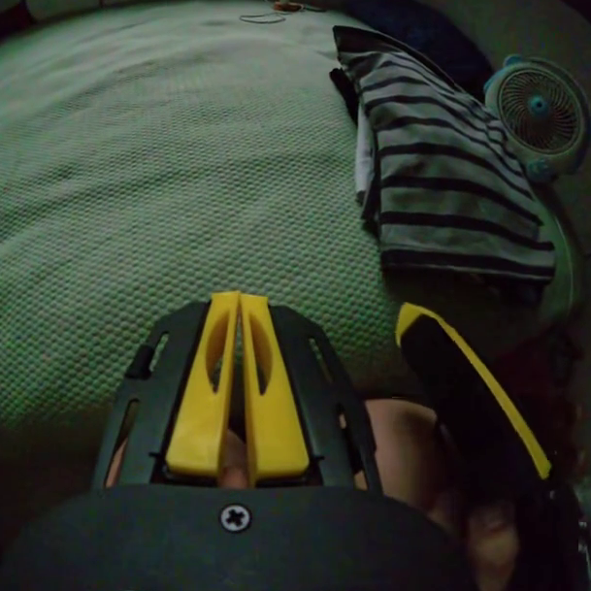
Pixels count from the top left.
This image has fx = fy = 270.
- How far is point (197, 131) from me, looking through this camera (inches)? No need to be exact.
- 13in
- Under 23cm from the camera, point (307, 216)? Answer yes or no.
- no
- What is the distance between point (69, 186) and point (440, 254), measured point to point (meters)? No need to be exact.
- 0.44m
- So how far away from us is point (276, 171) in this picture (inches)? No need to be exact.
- 12in
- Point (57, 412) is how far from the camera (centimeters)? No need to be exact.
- 17cm
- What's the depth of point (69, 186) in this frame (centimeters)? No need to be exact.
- 25cm
